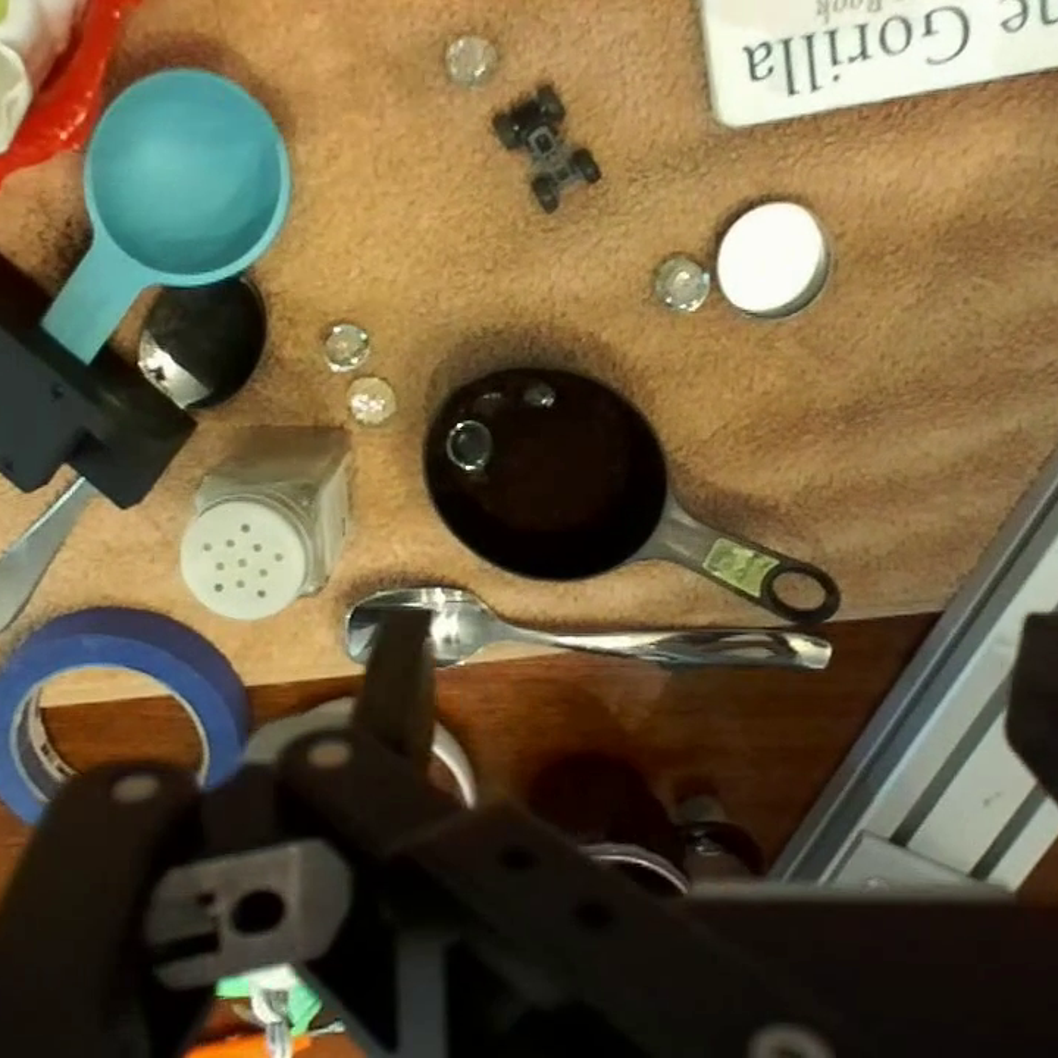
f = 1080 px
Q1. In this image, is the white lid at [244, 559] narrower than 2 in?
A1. yes

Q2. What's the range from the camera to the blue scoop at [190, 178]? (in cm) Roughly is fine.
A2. about 40 cm

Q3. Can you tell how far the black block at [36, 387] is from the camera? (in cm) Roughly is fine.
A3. about 37 cm

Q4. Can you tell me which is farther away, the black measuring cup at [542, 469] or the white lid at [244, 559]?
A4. the black measuring cup

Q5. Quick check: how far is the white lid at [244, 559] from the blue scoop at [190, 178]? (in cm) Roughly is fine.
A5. about 15 cm

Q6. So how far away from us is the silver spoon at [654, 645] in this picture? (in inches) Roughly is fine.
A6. about 18 in

